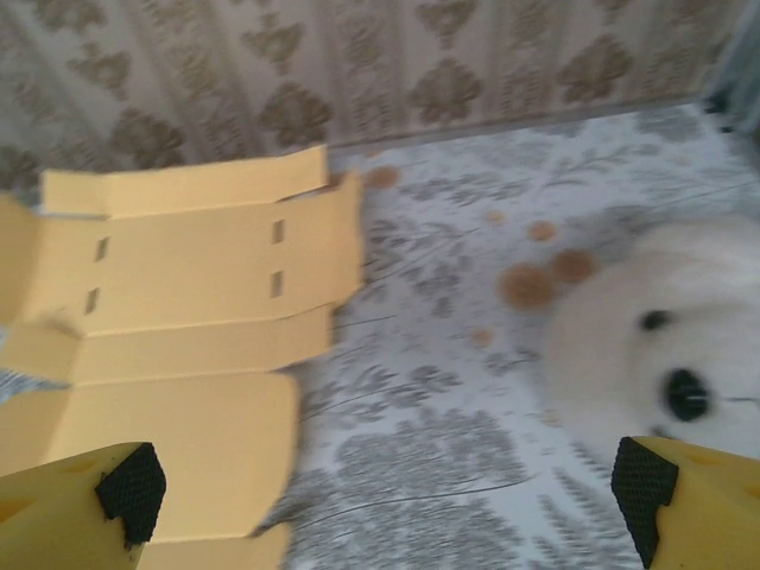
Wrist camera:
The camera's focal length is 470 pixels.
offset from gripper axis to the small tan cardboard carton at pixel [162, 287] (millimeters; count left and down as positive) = 168, 79
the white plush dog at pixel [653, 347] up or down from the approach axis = down
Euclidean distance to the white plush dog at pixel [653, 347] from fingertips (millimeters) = 160
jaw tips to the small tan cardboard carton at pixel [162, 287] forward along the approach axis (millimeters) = 250
